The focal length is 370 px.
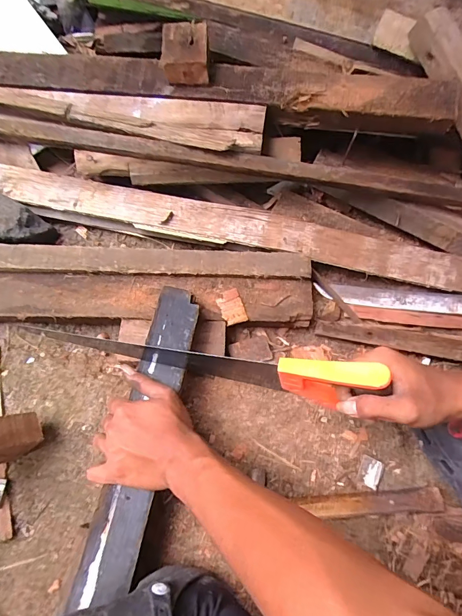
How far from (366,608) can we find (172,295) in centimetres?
37.0

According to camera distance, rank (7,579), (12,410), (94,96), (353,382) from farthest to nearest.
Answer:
(94,96) > (12,410) > (7,579) > (353,382)

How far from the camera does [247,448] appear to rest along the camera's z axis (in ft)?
1.61

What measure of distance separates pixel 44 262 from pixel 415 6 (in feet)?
2.23

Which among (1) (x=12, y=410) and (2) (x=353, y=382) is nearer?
(2) (x=353, y=382)

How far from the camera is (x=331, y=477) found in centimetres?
48.8

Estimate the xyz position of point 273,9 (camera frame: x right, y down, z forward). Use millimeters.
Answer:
(67, -471, 592)

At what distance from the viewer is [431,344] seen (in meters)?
0.55

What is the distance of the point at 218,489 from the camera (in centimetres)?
31.5

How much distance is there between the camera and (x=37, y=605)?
418 mm

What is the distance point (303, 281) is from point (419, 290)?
0.19 meters

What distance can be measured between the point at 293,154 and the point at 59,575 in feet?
2.07

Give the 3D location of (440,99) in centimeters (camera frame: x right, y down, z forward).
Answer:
(28.5, -28.3, 50.8)

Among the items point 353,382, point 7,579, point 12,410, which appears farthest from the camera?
point 12,410

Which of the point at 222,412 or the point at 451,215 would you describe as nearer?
the point at 222,412

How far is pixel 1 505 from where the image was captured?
0.45 m

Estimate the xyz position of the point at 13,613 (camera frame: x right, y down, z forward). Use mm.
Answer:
(-242, 339, 416)

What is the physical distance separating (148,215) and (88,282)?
134 mm

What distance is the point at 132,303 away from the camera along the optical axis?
0.52m

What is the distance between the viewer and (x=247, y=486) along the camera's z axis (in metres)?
0.30

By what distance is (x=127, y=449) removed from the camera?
385 millimetres

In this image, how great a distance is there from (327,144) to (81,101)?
15.40 inches

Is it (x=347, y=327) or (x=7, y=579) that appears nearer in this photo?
(x=7, y=579)
